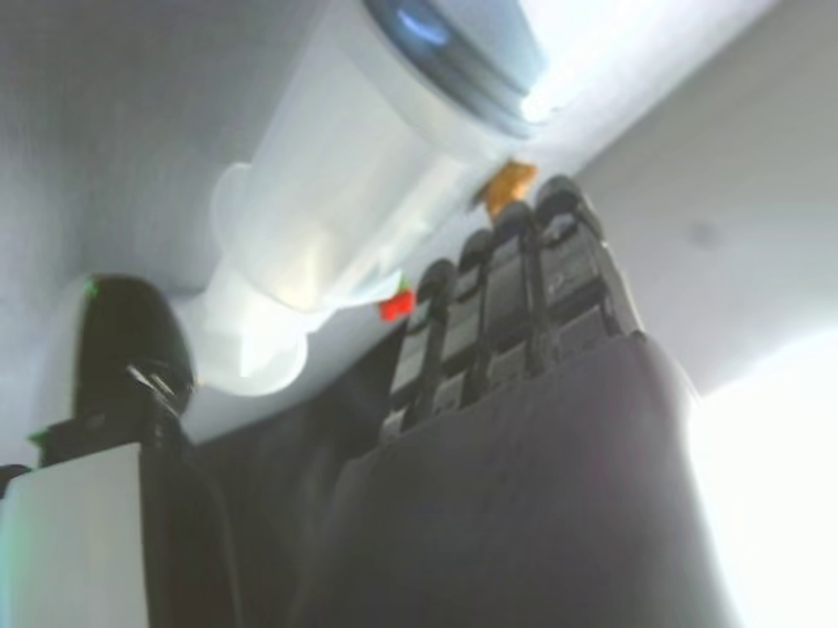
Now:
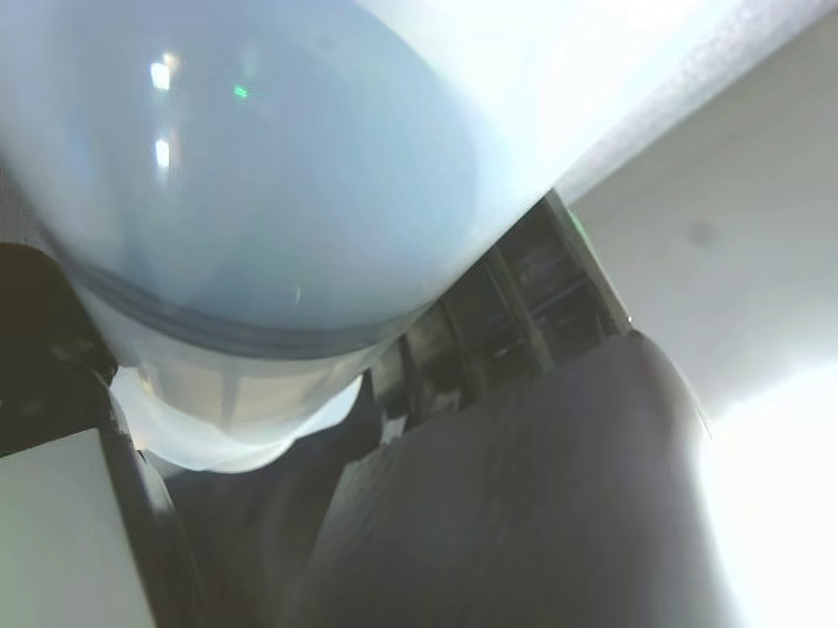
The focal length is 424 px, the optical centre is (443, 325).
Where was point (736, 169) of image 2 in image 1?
[758, 118]
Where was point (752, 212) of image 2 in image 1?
[774, 161]
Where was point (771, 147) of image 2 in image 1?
[793, 94]
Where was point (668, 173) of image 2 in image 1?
[690, 126]
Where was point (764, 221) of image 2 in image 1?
[786, 170]
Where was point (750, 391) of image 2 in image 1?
[773, 346]
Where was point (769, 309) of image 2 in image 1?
[792, 260]
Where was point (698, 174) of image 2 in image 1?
[720, 125]
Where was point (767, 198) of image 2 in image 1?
[790, 146]
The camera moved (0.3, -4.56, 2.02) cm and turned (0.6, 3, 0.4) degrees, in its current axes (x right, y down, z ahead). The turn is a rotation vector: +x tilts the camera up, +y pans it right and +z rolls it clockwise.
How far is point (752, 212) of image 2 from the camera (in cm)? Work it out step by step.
Match in image 1: (774, 161)
Lens distortion: small
Corrected for the turn = (774, 161) rotated by (-0.6, -3, -0.4) degrees = (737, 170)
Shift in y = 170 - 212 = -42 px
Pixels from centre = 170 - 325 = -155 px
Depth = (focal length × move down - pixels from centre × move ahead) / shift = (424 × (-4.56) - (-155) × 2.02) / (-42) = (-1933.44 - (-313.1)) / (-42) = -1620.34 / (-42) = 38.6 cm
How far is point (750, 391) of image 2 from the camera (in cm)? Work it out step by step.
Match in image 1: (773, 346)
Lens distortion: small
Corrected for the turn = (773, 346) rotated by (-0.6, -3, -0.4) degrees = (739, 347)
Shift in y = 347 - 391 = -44 px
Pixels from centre = 347 - 325 = 22 px
Depth = (focal length × move down - pixels from centre × move ahead) / shift = (424 × (-4.56) - 22 × 2.02) / (-44) = (-1933.44 - 44.44) / (-44) = -1977.88 / (-44) = 45.0 cm
